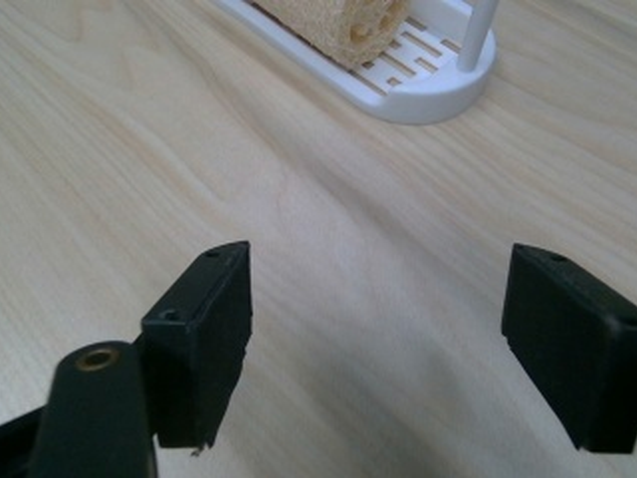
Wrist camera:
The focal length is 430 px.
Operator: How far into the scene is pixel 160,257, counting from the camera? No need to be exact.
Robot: about 0.15 meters
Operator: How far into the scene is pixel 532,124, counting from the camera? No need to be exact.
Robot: about 0.17 meters
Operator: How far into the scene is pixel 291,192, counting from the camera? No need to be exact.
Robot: about 0.16 meters
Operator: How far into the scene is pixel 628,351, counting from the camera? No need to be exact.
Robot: about 0.06 meters
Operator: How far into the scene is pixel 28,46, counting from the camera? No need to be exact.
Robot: about 0.20 meters
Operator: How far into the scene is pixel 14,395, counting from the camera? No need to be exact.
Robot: about 0.13 meters
